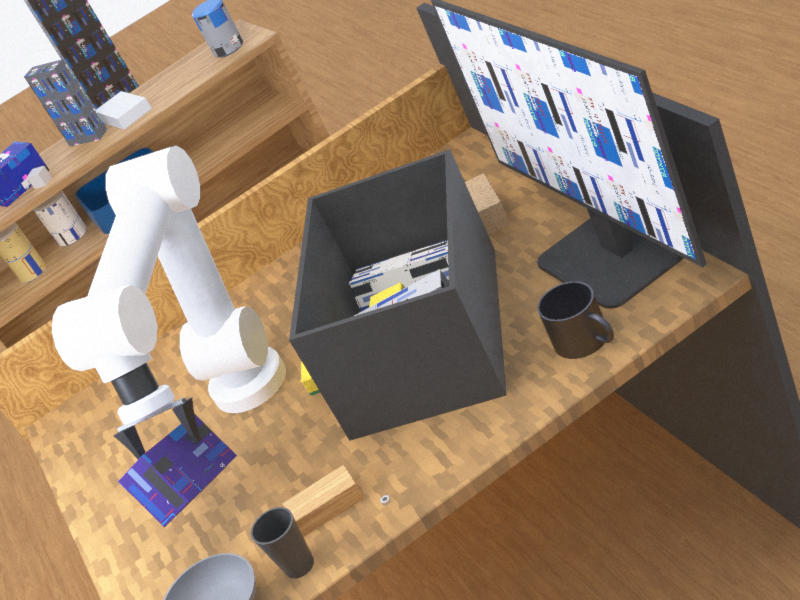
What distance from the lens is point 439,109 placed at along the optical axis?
2461 mm

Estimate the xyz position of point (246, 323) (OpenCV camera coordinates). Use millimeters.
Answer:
(-256, 39, 2040)

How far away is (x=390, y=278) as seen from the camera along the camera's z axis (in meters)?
2.062

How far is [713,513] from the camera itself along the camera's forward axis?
2391mm

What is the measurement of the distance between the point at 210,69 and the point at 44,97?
35.9cm

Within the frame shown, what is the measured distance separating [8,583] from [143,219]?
5.174ft

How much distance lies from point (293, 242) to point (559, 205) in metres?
0.555

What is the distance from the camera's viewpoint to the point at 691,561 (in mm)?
2326

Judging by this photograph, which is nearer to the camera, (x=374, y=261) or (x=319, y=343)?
(x=319, y=343)

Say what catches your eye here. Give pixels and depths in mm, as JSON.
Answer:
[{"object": "box", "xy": [176, 471], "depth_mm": 1761}, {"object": "mug", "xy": [578, 328], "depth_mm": 1816}]

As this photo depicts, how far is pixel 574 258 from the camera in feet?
6.648

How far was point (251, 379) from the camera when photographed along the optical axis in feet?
6.814

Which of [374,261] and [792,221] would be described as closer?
[374,261]

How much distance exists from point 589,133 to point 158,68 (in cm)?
392.4

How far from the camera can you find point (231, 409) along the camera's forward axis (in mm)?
2077

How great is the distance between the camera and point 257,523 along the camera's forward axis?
1720mm

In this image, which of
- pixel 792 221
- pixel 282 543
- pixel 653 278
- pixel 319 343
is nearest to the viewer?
pixel 282 543

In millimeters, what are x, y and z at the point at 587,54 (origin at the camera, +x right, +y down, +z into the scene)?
(250, -328, 1635)
